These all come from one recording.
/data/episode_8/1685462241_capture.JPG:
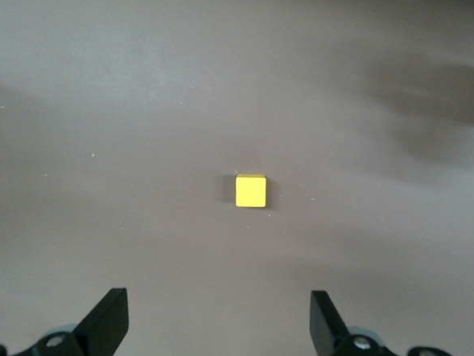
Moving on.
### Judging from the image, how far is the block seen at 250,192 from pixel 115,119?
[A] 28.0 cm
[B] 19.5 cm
A

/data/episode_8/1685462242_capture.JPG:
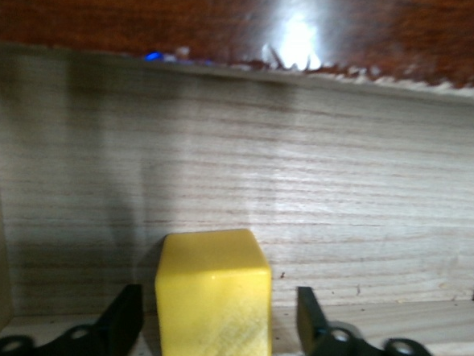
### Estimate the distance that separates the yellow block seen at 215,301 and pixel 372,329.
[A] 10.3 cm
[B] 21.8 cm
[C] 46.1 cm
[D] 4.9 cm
A

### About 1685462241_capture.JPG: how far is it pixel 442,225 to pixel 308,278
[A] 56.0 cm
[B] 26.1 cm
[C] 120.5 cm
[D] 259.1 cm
B

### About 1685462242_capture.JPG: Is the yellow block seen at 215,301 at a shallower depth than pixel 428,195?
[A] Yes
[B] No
A

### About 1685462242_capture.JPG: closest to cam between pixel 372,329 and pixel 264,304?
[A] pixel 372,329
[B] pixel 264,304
B

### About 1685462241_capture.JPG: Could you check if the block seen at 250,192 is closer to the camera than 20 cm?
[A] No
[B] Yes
A

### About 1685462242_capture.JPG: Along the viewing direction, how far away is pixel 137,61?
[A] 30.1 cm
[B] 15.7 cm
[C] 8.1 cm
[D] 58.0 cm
C

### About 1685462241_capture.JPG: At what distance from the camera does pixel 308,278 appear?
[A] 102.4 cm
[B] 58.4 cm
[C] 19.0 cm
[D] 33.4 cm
B

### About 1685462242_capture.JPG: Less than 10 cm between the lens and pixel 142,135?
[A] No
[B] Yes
A

